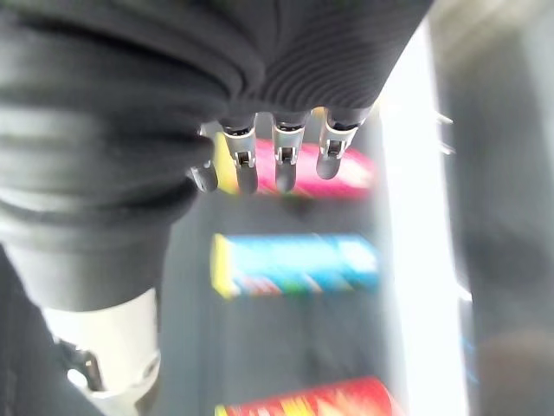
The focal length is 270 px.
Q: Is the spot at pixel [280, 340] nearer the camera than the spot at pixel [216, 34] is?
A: no
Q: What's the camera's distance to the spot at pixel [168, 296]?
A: 44.5 centimetres
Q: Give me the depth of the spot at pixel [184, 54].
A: 4.8 centimetres
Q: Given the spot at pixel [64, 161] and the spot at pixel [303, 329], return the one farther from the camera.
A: the spot at pixel [303, 329]
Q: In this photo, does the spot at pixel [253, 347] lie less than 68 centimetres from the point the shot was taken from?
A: yes
